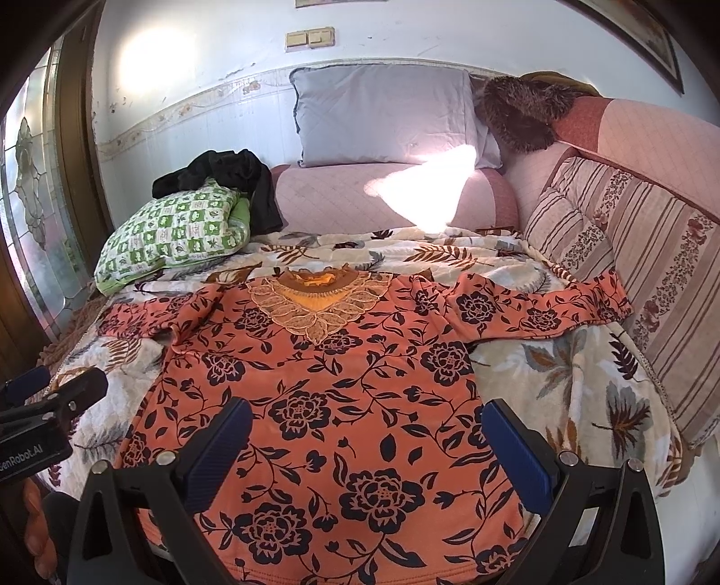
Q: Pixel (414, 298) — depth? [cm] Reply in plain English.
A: Pixel (414, 298) sits 50.8 centimeters from the camera.
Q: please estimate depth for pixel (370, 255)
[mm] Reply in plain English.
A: The camera is separated from pixel (370, 255) by 648 millimeters.
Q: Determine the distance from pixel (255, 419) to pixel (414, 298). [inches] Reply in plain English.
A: As the crow flies, pixel (255, 419) to pixel (414, 298) is 13.4 inches.
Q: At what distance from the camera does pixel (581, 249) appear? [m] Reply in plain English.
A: Pixel (581, 249) lies at roughly 0.498 meters from the camera.
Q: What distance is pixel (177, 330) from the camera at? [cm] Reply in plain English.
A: Pixel (177, 330) lies at roughly 38.4 centimeters from the camera.
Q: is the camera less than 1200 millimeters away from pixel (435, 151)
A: yes
